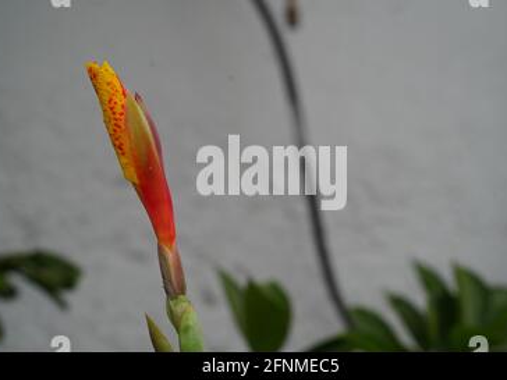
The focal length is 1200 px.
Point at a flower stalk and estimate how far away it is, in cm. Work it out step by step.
Position in the image: (151, 195)
Opposite edges: (106, 64), (190, 348)
Size in the image = √((190 − 106)² + (348 − 64)²) = 296 px
True size ≈ 12.2 cm
Distance = focal length × true size ÷ size in the image = 1200 × 12.2 ÷ 296 = 49.5 cm
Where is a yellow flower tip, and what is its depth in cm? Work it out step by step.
Position in the image: (113, 113)
Opposite edges: (96, 63), (133, 183)
Size in the image = √((133 − 96)² + (183 − 63)²) = 126 px
True size ≈ 5.2 cm
Distance = focal length × true size ÷ size in the image = 1200 × 5.2 ÷ 126 = 49.5 cm
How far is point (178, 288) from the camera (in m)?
0.509
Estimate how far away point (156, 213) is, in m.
0.501
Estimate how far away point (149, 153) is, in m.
0.490
